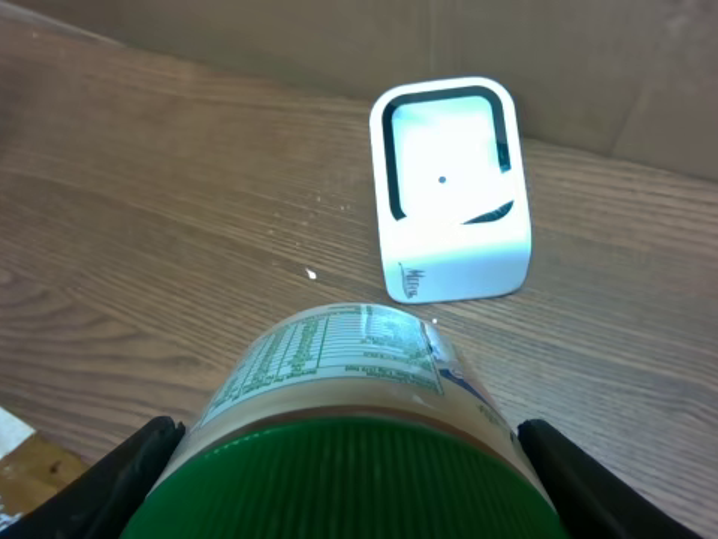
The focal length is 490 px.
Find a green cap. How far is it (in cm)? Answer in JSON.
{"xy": [365, 478], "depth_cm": 5.9}
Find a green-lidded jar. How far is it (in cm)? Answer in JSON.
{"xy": [349, 442], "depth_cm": 6.2}
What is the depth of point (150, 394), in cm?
32.5
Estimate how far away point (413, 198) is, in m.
0.28
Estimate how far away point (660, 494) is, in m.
0.26
